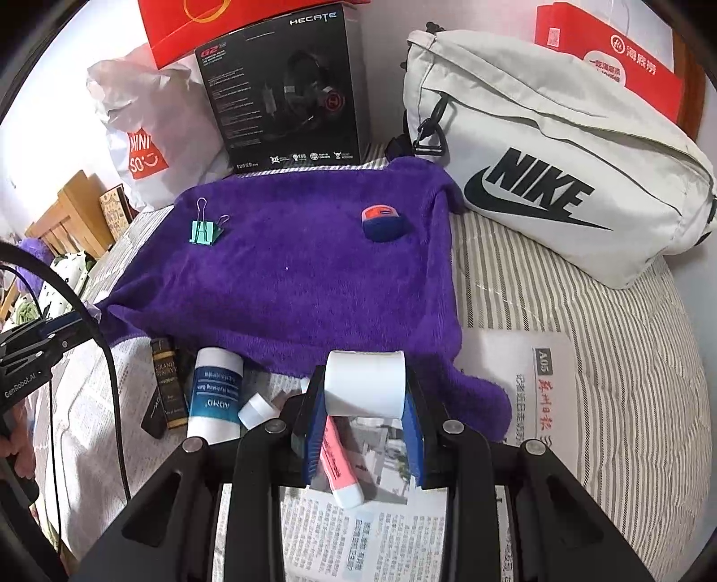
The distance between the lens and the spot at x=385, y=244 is 23.8 centimetres.
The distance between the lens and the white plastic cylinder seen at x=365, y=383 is 10.3 centimetres.
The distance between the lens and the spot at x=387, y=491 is 13.4 centimetres.
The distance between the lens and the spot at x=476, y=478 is 5.5 centimetres.
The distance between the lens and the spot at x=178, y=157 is 28.7 centimetres.
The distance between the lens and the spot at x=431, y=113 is 20.4 centimetres.
